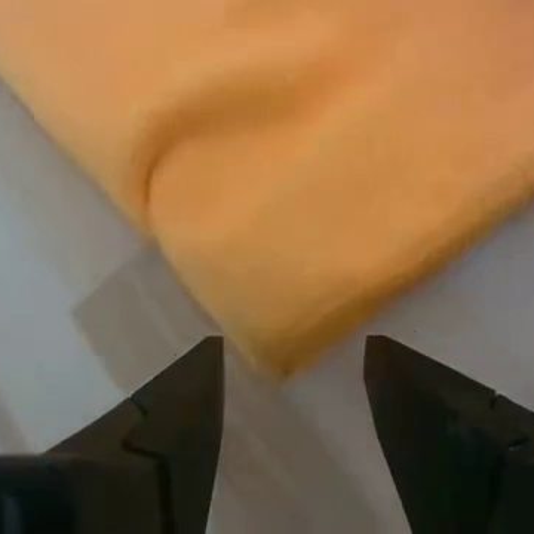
<question>Straight-line distance, gripper fingertips to the orange cloth at column 315, row 135? Reply in plain English.</question>
<answer>Estimated at 5.8 centimetres.</answer>
